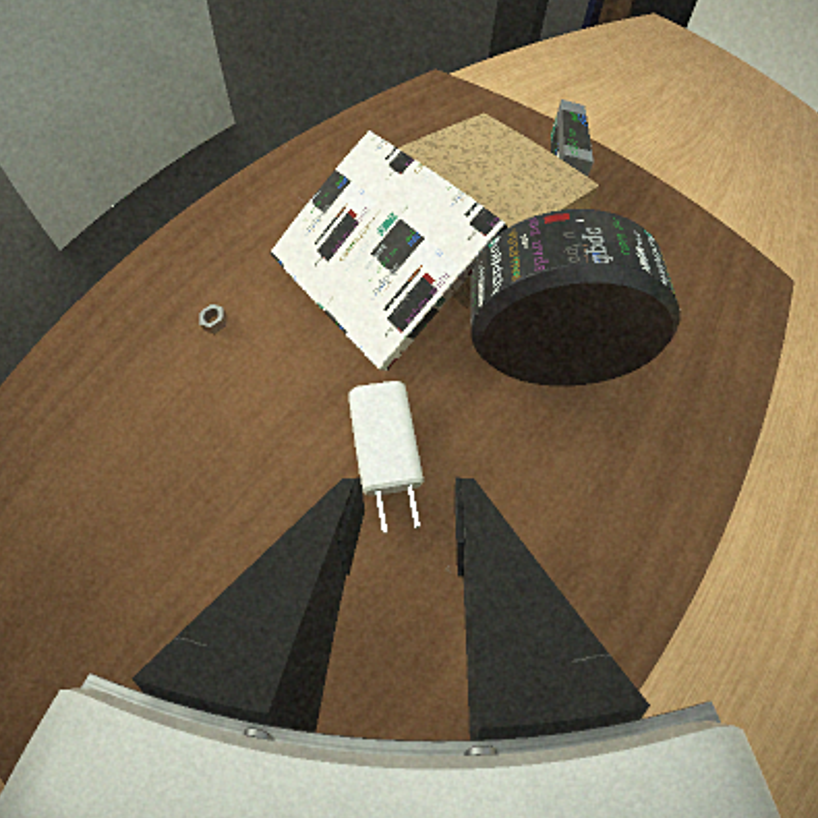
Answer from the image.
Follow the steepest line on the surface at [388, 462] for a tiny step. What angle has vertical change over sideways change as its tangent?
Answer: 0°.
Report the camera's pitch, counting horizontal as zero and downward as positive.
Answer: 68°.
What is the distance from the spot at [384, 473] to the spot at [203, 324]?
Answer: 12.1 centimetres.
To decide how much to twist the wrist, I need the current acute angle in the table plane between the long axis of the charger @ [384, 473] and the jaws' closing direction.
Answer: 79°.
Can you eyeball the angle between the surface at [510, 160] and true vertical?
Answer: 90°.
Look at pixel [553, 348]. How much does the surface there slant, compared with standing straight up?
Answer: 0°.
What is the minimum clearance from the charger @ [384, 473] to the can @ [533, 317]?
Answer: 3.3 centimetres.
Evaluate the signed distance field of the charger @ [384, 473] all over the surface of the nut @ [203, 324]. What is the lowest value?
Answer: 8.1 centimetres.
